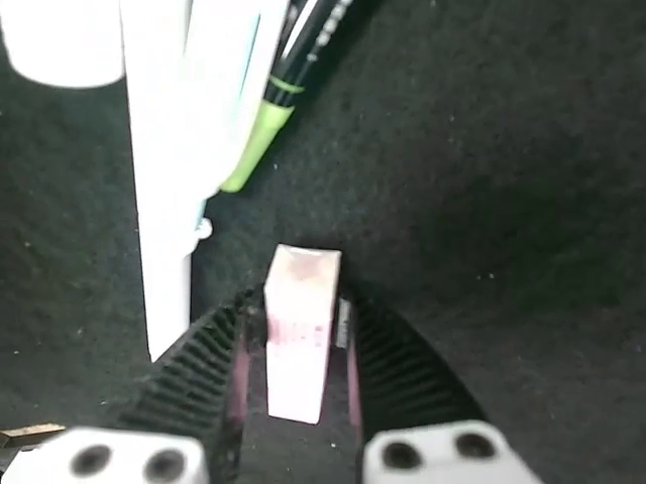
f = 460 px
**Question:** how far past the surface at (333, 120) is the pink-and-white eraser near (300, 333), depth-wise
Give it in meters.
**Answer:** 0.022

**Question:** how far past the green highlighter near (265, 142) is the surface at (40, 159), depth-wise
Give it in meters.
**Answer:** 0.020

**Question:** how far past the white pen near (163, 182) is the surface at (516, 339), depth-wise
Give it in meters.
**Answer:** 0.024

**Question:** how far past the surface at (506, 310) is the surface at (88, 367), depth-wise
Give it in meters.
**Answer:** 0.053

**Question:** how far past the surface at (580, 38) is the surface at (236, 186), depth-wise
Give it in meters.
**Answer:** 0.025

